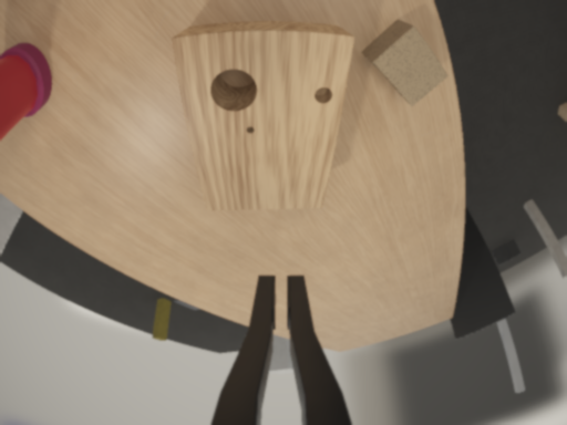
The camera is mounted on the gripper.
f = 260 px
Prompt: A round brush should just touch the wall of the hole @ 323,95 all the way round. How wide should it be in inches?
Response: 0.6

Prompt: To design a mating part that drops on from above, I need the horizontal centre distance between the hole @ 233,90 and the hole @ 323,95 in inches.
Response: 2.7

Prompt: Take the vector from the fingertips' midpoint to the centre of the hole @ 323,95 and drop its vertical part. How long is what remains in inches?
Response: 1.9

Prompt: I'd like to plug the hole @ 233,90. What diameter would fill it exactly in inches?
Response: 1.4

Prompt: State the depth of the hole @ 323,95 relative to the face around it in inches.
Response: 0.7

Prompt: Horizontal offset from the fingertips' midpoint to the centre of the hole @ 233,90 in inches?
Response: 1.7

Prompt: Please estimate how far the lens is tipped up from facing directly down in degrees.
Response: 50

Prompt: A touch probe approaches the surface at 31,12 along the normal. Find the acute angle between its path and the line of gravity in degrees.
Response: 0

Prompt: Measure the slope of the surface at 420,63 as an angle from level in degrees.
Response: 0

